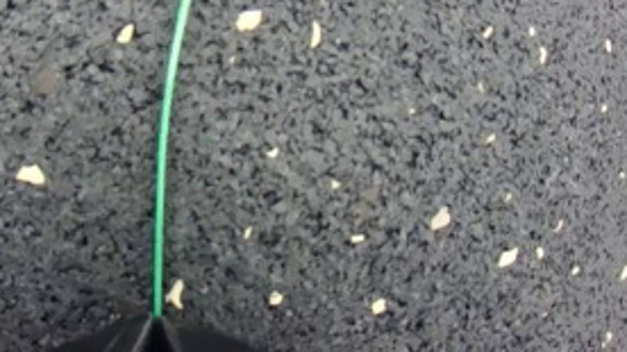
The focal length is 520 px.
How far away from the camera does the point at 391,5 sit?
123 millimetres

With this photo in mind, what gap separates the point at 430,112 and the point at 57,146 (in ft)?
0.289

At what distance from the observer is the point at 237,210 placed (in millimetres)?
112

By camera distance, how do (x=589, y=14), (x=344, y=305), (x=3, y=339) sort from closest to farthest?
(x=3, y=339), (x=344, y=305), (x=589, y=14)

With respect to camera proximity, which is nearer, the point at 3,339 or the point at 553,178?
the point at 3,339

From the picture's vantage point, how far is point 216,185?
111mm

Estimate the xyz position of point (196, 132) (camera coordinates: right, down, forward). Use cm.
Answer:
(-2.5, -0.9, 10.9)

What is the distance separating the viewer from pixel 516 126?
0.442ft

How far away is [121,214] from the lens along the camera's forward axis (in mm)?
105

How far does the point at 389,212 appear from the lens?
0.123 metres

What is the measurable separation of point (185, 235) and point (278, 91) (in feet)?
0.124

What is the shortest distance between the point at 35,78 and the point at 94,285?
4.8 cm

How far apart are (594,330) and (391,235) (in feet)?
0.292

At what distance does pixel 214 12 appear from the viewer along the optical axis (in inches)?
4.32

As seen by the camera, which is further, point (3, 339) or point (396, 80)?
point (396, 80)

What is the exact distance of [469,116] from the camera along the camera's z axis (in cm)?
13.0

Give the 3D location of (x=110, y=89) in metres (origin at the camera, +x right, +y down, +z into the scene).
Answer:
(-0.043, -0.019, 0.103)

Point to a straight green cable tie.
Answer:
(166, 126)
